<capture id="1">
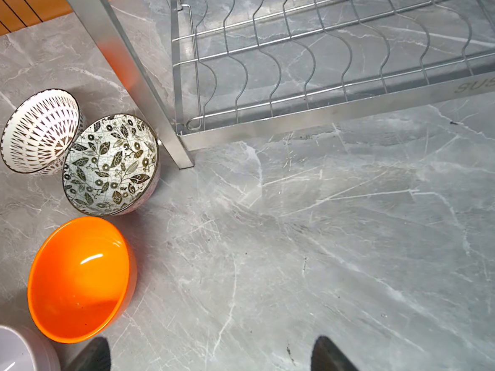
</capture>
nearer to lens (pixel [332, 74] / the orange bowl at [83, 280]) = orange bowl at [83, 280]
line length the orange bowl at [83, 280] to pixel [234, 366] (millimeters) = 182
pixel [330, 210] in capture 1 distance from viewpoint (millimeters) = 314
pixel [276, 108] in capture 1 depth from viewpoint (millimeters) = 364
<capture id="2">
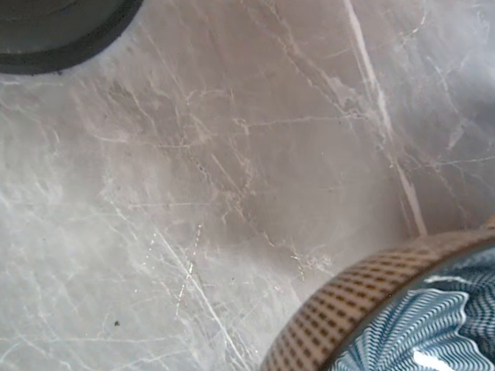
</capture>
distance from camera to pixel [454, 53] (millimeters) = 234
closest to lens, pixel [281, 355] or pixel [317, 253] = pixel [281, 355]
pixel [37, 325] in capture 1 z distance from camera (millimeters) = 239
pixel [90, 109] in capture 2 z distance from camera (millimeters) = 184
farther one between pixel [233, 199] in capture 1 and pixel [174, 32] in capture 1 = pixel [174, 32] in capture 1
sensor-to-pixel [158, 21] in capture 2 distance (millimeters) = 194
